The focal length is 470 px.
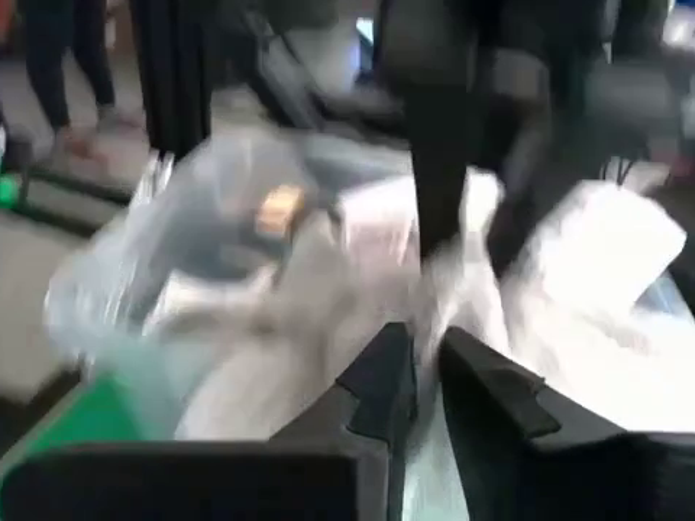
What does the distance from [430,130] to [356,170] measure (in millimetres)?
198

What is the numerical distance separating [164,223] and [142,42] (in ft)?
0.46

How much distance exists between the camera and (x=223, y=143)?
1.007ft

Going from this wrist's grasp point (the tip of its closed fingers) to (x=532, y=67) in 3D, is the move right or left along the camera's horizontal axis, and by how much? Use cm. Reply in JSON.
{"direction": "right", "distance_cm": 2.7}

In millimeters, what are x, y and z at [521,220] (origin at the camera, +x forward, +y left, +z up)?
(127, -49, 11)

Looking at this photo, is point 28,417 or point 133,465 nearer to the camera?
point 133,465

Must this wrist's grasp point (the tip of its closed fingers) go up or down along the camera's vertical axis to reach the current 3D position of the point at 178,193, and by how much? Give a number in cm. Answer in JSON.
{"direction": "up", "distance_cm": 5.6}

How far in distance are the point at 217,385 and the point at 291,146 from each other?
7.78 inches

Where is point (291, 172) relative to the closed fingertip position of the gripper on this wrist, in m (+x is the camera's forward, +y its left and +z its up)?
(0.208, 0.055, 0.077)

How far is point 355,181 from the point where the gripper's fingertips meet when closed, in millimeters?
210

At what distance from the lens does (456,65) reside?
0.345ft

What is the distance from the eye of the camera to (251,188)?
1.020 feet

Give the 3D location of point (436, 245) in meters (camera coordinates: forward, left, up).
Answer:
(0.123, -0.024, 0.004)

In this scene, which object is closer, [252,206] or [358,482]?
[358,482]

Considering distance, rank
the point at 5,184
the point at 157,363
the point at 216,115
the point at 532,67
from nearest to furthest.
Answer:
the point at 532,67
the point at 157,363
the point at 216,115
the point at 5,184

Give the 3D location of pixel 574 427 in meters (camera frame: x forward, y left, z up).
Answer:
(0.058, -0.029, -0.022)

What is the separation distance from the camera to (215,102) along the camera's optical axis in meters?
0.34

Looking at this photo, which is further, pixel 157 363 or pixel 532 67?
pixel 157 363

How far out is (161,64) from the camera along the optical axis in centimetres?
31.2

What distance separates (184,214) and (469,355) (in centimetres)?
21.7

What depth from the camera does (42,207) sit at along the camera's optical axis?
474 mm

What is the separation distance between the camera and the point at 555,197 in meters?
0.12

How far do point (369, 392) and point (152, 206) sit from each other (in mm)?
209

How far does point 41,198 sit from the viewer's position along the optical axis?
0.48m

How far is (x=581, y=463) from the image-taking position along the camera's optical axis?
0.04 m

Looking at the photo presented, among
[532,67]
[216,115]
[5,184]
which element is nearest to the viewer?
[532,67]
